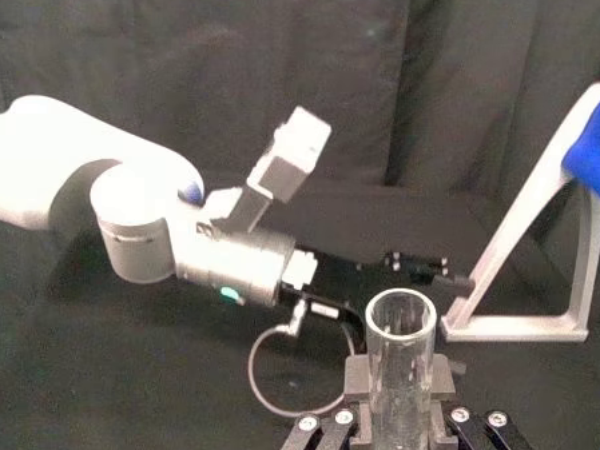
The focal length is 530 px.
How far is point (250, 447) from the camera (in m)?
0.400
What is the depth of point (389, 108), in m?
0.811
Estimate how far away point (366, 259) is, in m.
0.675
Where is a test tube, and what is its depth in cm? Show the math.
Position in the image: (401, 313)
Opposite edges: (370, 383), (430, 383)
Span in the image = 430 - 370 = 60 px
Real span ≈ 1.7 cm
Depth = focal length · real span / span in the image = 530 · 1.7 / 60 = 15.0 cm
